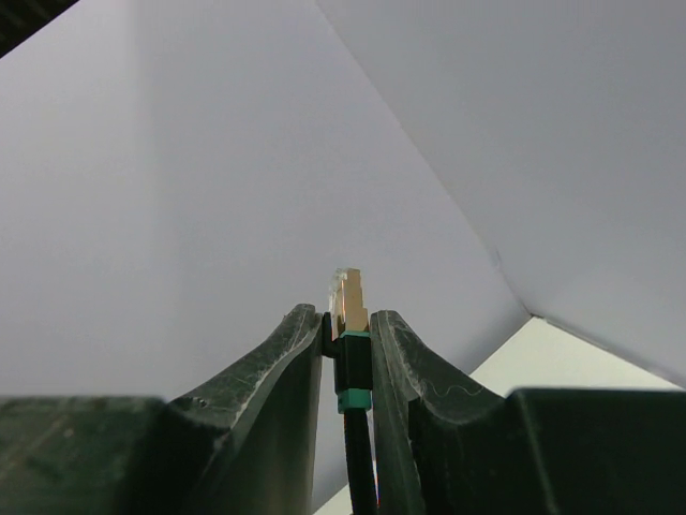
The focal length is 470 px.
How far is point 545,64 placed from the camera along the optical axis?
47.4cm

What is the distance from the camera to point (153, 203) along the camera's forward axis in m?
0.767

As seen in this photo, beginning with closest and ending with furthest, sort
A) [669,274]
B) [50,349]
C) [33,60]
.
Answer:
[669,274], [33,60], [50,349]

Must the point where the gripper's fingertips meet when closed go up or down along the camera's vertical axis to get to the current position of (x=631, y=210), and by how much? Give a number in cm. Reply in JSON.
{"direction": "up", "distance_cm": 7.0}

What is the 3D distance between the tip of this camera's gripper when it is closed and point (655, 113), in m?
0.401

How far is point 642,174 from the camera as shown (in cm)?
45.8

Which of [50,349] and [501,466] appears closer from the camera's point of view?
[501,466]

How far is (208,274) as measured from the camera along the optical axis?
0.812 meters

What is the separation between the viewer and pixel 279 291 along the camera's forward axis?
0.850m

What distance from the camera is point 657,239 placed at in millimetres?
500

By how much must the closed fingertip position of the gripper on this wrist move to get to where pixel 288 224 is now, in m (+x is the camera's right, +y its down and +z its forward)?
(-0.097, -0.076, 0.682)

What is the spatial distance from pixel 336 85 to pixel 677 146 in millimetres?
546

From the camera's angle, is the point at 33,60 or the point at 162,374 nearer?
the point at 33,60

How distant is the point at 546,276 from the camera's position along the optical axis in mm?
800

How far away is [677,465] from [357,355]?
0.343ft

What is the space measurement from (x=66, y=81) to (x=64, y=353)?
43.2 cm

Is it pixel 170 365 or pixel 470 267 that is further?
pixel 470 267

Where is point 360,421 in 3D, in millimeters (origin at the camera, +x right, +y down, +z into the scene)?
(5, 43, 122)

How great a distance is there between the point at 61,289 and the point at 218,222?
268 mm

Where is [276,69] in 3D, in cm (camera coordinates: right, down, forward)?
(-11.1, -31.3, 77.5)

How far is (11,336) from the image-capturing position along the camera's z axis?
29.54 inches

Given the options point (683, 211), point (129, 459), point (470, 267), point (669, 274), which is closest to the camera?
point (129, 459)

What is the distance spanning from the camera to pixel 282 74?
0.779 meters

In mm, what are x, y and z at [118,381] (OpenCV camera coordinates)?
(-386, 213, 806)

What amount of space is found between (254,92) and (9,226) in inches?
17.07

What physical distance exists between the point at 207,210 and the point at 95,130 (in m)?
0.205

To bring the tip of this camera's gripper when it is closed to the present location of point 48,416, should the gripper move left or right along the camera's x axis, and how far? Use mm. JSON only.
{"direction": "left", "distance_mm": 22}
